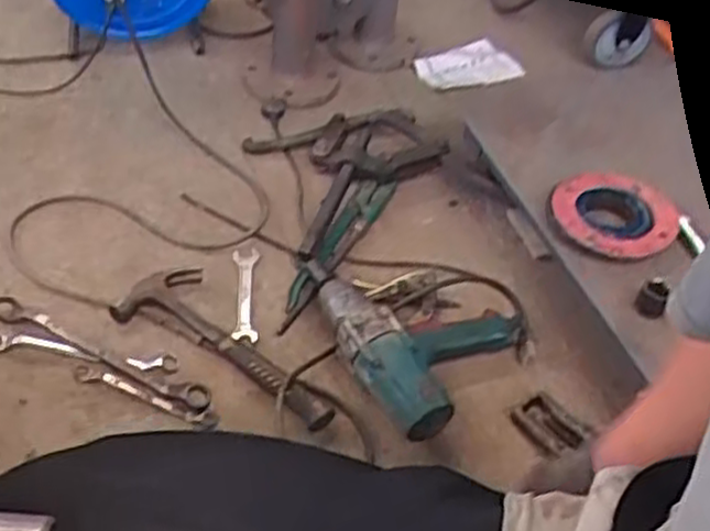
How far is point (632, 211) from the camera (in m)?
1.15
